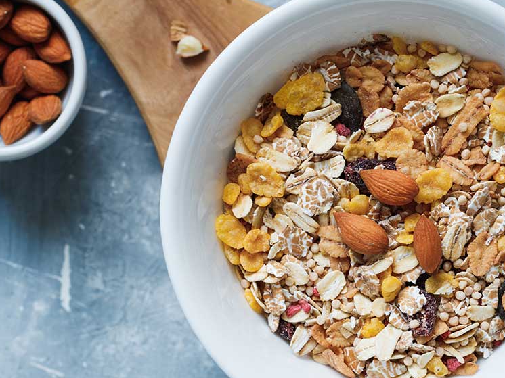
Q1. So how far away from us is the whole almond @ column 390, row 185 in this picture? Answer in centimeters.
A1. 39.2

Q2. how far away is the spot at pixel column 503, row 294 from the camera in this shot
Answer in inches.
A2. 15.8

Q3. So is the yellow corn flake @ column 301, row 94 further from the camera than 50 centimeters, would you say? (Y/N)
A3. N

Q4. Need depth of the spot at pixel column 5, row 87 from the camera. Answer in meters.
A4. 0.458

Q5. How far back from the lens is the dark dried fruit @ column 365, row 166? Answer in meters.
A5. 0.405

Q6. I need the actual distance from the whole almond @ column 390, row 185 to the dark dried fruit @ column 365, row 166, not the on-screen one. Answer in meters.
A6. 0.017

